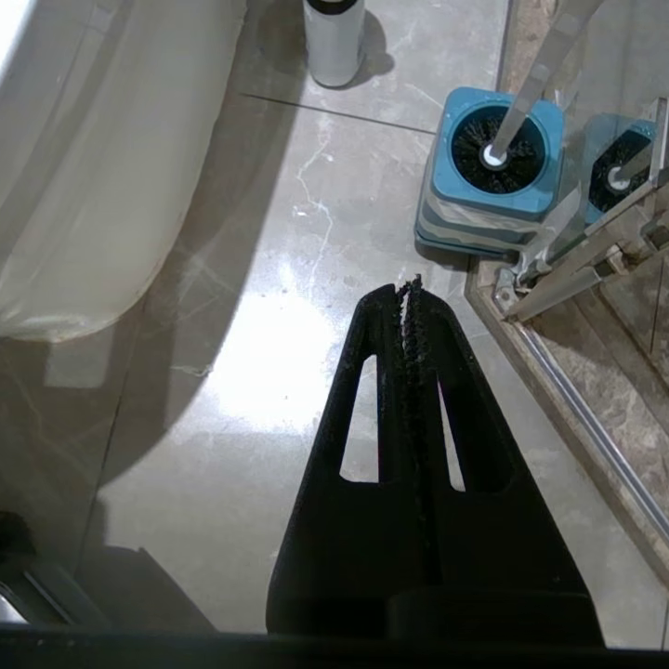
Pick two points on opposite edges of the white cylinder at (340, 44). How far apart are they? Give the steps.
Physical size ≈ 5.2 cm
Endpoints: (306, 44), (362, 44)
Size in pixels = 362 − 306 = 56 px
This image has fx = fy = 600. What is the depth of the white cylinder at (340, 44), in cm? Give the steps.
Depth = focal length × physical size / size in pixels = 600 × 5.2 / 56 = 55.7 cm
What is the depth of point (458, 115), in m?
0.461
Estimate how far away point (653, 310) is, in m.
0.564
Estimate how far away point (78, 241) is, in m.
0.441
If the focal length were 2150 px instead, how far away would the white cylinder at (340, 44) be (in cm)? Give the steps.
Depth = focal length × physical size / size in pixels = 2150 × 5.2 / 56 = 199.6 cm
